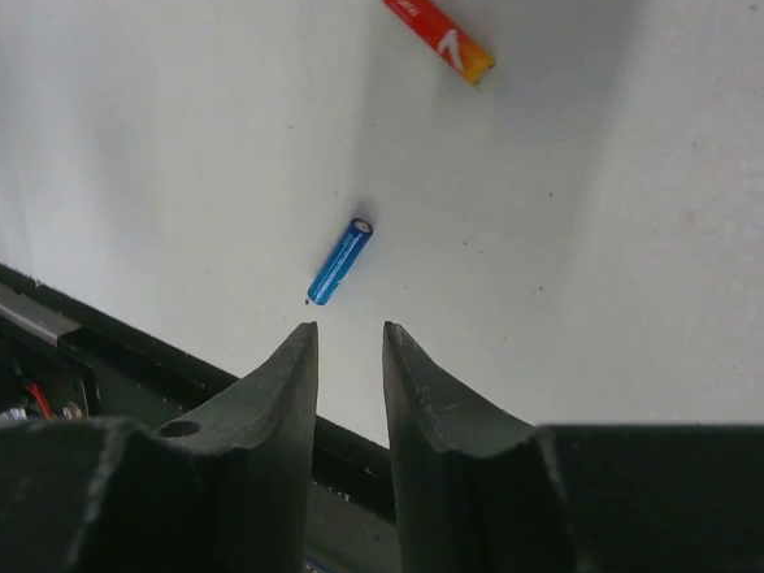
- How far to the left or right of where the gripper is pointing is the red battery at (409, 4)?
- Right: 1.9 centimeters.
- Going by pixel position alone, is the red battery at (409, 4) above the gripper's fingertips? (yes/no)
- Yes.
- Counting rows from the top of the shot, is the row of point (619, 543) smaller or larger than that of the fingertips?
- Larger.
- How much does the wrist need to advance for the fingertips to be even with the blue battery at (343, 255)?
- 5.7 centimeters.
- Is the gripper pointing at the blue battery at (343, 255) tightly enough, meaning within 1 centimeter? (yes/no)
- No.
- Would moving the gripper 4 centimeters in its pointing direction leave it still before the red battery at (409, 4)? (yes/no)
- Yes.
